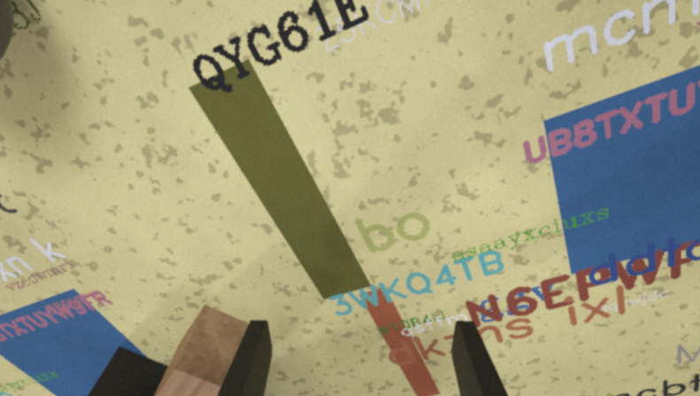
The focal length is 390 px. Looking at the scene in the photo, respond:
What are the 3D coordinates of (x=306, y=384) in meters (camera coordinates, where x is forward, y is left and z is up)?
(0.187, 0.021, -0.091)

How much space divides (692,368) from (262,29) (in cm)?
22.5

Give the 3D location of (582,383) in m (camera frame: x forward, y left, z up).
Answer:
(0.180, -0.108, -0.086)

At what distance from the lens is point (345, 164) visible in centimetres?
12.5

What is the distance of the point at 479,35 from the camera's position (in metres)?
0.104

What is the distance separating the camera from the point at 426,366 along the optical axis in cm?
17.7

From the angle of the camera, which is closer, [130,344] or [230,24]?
[230,24]

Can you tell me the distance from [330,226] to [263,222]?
0.024m

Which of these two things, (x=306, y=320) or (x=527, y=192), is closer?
(x=527, y=192)

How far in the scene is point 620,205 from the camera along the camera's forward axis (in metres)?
0.130

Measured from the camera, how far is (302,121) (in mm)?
118

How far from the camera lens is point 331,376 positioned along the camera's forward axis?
0.183 metres

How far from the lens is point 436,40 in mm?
105

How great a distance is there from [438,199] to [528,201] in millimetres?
30

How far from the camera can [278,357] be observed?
0.581 feet

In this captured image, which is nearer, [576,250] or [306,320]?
[576,250]

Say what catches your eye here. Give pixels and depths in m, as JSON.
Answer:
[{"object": "block", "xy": [200, 363], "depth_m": 0.141}]

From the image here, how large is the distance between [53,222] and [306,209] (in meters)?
0.094
